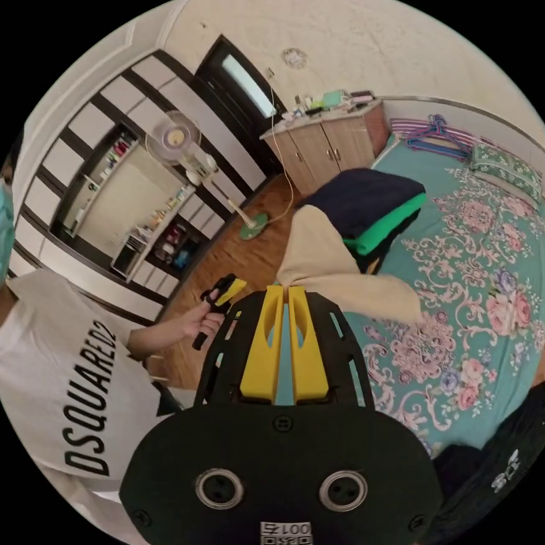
Please estimate how far pixel column 249, row 145 lies from pixel column 193, row 284. Answer in feet. Round it.
Answer:
approximately 7 feet
what is distance of pixel column 193, row 284 to the camera
Answer in feet. Round it.
Answer:
approximately 7 feet
does the camera sit more than 0.1 feet from pixel column 322, row 360
(Y/N)
Answer:
Y
Pixel column 419, row 401 is how far from the camera? Answer in feet. Round it.
Answer:
approximately 1 foot
